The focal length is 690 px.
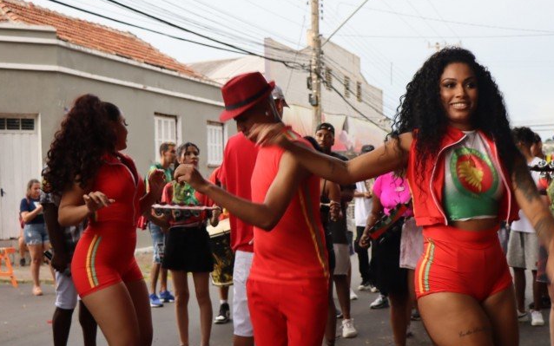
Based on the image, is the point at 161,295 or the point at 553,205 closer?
the point at 553,205

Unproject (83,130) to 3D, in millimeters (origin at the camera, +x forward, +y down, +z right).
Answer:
(4208, -257, -1169)

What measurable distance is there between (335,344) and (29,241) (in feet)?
21.7

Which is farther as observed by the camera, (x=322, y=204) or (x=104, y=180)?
(x=322, y=204)

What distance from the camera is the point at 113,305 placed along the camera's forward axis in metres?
3.88

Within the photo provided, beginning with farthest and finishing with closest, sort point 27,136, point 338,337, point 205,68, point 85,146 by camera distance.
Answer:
point 205,68 > point 27,136 > point 338,337 > point 85,146

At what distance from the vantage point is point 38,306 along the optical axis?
9932 mm

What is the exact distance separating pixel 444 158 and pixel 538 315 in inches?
202

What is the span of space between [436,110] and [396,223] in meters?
3.19

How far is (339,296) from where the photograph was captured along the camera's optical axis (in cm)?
720

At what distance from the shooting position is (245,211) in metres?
3.09

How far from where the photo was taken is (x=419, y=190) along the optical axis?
310 cm

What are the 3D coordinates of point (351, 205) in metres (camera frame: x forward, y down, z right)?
(24.30, 1.14, 2.63)

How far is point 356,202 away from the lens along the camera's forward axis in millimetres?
10660

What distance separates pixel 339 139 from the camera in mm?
28126

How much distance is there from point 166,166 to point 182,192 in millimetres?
1117

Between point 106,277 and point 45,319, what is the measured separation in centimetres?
546

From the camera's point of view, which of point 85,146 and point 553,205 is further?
point 553,205

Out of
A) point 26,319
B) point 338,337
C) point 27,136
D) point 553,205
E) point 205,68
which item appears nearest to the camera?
point 553,205

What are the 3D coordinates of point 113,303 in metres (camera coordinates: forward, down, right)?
(3.89, 0.74, -0.92)

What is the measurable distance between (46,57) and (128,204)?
12.5m

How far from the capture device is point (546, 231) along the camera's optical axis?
2957 millimetres

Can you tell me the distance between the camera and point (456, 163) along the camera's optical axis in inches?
120
